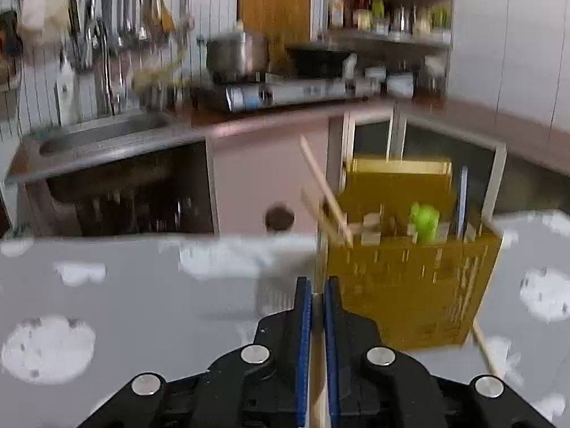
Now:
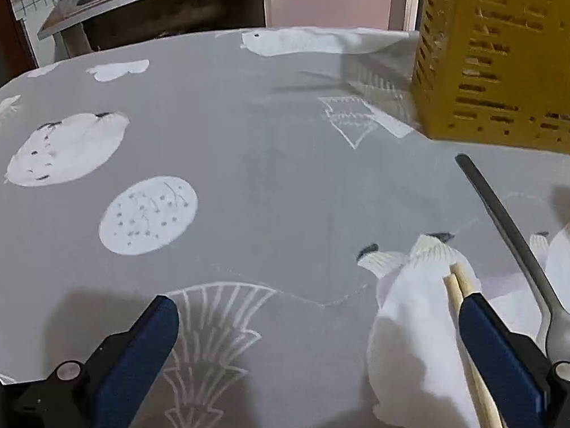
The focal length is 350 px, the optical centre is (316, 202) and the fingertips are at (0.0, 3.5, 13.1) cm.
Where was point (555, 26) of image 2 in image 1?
[417, 272]
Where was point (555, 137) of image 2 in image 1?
[431, 338]
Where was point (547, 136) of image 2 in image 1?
[423, 339]
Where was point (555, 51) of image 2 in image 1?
[418, 287]
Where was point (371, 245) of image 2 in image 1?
out of view
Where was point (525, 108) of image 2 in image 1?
[401, 326]
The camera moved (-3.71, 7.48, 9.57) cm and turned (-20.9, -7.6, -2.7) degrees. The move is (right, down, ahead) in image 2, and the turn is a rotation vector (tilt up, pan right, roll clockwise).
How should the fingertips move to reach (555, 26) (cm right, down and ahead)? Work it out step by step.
In image 1: (417, 272)
Lens distortion: too large to triangulate
Depth ≈ 16.2 cm
Right of the camera ≈ 15.1 cm
Down from the camera ≈ -11.1 cm
Offset = (right, down, depth) − fingertips = (15.1, -11.1, 16.2) − (0.0, 3.5, 13.1) = (15.1, -14.6, 3.1) cm
Between the fingers? no
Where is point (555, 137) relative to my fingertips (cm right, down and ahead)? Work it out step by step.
In image 1: (431, 338)
Lens distortion: too large to triangulate
Depth ≈ 22.0 cm
Right of the camera ≈ 18.4 cm
Down from the camera ≈ -5.0 cm
Offset = (right, down, depth) − fingertips = (18.4, -5.0, 22.0) − (0.0, 3.5, 13.1) = (18.4, -8.5, 8.9) cm
Between the fingers? no
